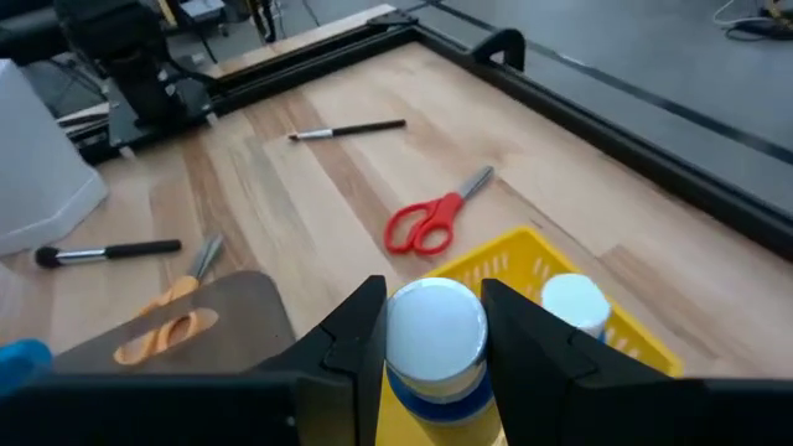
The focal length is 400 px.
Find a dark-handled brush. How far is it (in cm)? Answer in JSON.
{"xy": [53, 258], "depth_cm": 37.0}
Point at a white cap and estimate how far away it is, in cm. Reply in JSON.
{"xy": [571, 295], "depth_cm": 16.7}
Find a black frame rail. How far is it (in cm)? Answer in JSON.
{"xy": [392, 30], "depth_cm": 59.9}
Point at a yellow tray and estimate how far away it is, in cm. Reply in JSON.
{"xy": [518, 259], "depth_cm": 26.1}
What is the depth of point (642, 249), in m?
0.295
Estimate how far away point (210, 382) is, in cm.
3.5
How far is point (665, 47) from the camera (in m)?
2.169
